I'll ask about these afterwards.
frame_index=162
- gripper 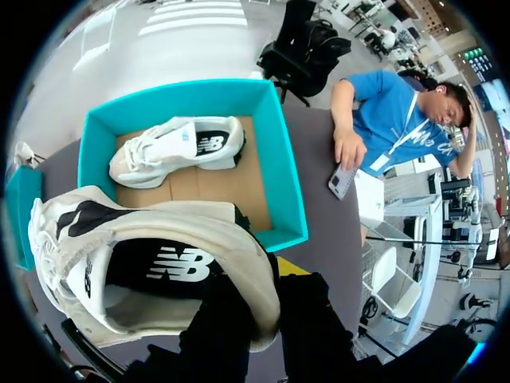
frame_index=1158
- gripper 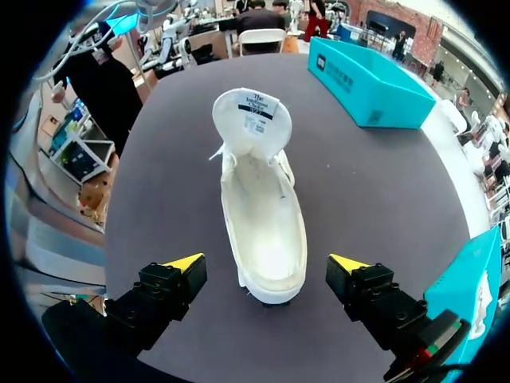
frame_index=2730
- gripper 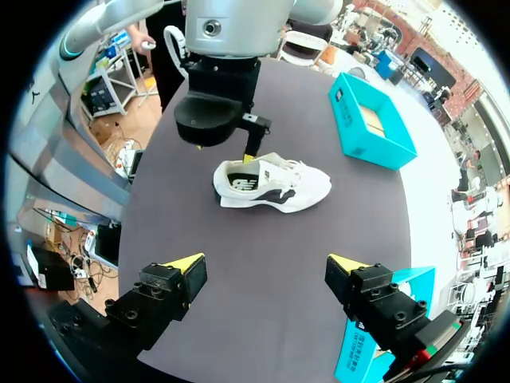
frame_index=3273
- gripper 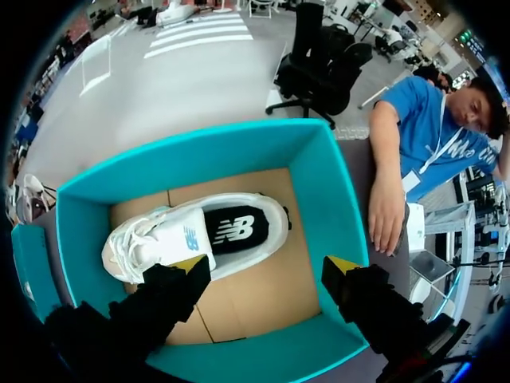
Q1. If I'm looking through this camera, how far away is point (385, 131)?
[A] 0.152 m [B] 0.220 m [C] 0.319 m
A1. [C] 0.319 m

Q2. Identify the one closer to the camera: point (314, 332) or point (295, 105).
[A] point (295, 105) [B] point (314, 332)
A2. [B] point (314, 332)

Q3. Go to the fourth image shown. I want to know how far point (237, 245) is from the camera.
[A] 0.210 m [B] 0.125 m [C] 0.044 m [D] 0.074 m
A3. [A] 0.210 m

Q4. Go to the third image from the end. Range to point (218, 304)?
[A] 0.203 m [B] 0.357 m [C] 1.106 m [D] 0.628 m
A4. [A] 0.203 m

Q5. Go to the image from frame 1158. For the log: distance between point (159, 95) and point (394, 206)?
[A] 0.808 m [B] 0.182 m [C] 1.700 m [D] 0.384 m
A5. [A] 0.808 m

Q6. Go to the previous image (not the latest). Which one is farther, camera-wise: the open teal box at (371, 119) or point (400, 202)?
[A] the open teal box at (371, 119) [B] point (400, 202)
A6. [A] the open teal box at (371, 119)

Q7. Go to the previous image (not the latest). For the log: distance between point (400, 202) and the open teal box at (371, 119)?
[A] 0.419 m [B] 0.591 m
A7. [A] 0.419 m

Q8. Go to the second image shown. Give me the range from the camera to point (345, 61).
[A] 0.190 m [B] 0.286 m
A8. [B] 0.286 m

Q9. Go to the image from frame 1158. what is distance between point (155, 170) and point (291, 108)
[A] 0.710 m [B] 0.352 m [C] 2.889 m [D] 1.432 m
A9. [B] 0.352 m

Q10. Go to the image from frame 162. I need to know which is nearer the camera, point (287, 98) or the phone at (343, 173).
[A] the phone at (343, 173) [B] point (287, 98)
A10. [A] the phone at (343, 173)

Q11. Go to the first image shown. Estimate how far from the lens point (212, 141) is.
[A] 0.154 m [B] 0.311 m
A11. [B] 0.311 m

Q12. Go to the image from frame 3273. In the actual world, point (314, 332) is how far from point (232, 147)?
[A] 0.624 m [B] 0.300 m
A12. [B] 0.300 m

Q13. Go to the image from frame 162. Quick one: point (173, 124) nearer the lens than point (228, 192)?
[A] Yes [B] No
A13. [A] Yes

